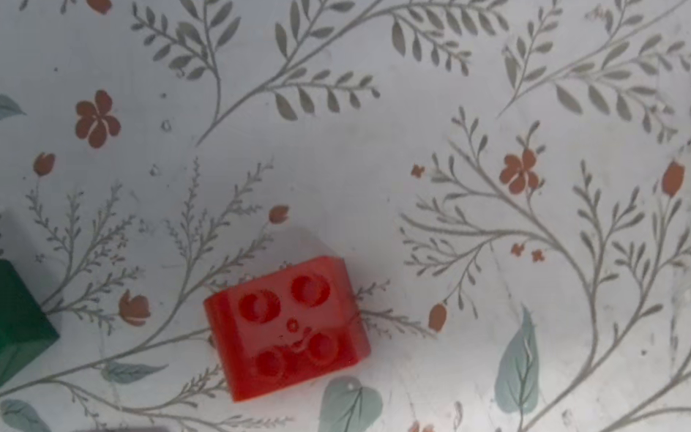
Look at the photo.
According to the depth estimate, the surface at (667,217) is 140 mm from the camera.
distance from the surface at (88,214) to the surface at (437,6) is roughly 133 mm
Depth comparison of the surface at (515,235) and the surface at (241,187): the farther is the surface at (241,187).
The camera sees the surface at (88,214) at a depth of 188 mm.
